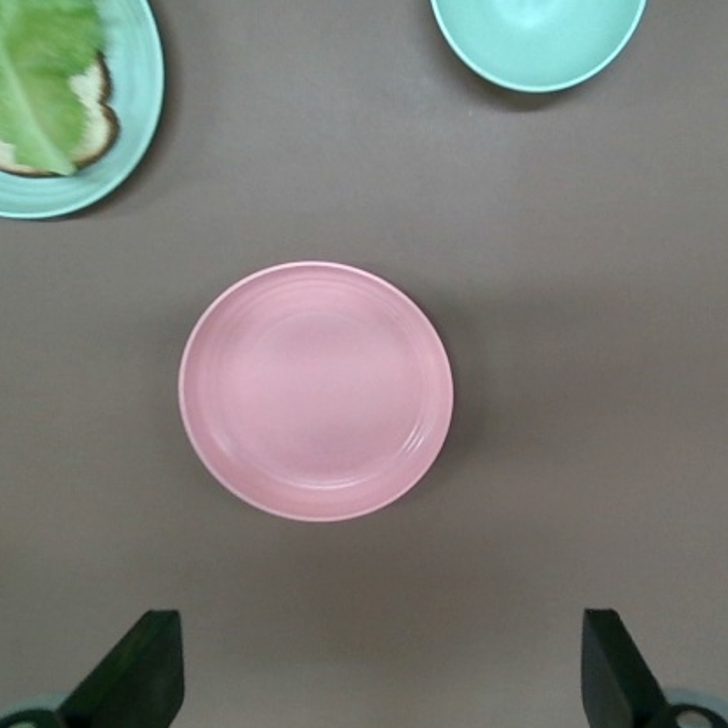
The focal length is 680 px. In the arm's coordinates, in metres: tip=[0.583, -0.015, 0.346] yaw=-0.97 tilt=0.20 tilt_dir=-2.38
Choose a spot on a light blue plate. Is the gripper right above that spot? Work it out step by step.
Light blue plate: at (536, 14)
Where the gripper would land: (396, 317)
Gap right in the image ≈ 0.098 m
Gap up in the image ≈ 0.202 m
Image right, in the arm's axes = (cos(yaw), sin(yaw)) = (cos(-0.97), sin(-0.97)) = (0.565, -0.825)
Image up, in the arm's axes = (-sin(yaw), cos(yaw)) = (0.825, 0.565)
Move = gap right × image right + gap up × image up = 0.098 × (0.565, -0.825) + 0.202 × (0.825, 0.565) = (0.222, 0.033) m
New position = tip + move = (0.583, -0.015) + (0.222, 0.033) = (0.805, 0.018) m
Length of the move = √(0.222² + 0.033²) = 0.224 m
Lined up (within 0.02 m)? 0.224 ≥ 0.02, so no
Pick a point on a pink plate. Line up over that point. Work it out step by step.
Pink plate: at (319, 378)
Where the gripper would land: (396, 317)
Gap right in the image ≈ -0.060 m
Gap up in the image ≈ -0.047 m
Image right, in the arm's axes = (cos(yaw), sin(yaw)) = (cos(-0.97), sin(-0.97)) = (0.565, -0.825)
Image up, in the arm's axes = (-sin(yaw), cos(yaw)) = (0.825, 0.565)
Move = gap right × image right + gap up × image up = -0.060 × (0.565, -0.825) + (-0.047) × (0.825, 0.565) = (-0.073, 0.023) m
New position = tip + move = (0.583, -0.015) + (-0.073, 0.023) = (0.510, 0.008) m
Length of the move = √((-0.073)² + 0.023²) = 0.077 m
Lined up before moving (within 0.02 m)? 0.077 ≥ 0.02, so no
